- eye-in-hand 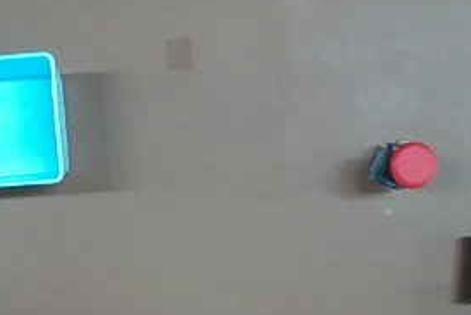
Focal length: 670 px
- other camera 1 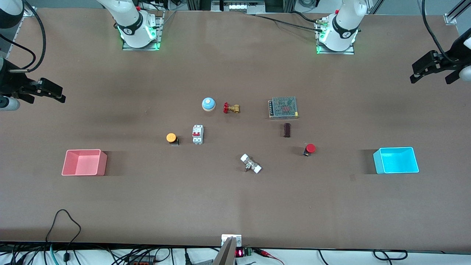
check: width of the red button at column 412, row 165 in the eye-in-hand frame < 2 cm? no
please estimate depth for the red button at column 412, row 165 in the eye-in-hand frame roughly 54.7 cm
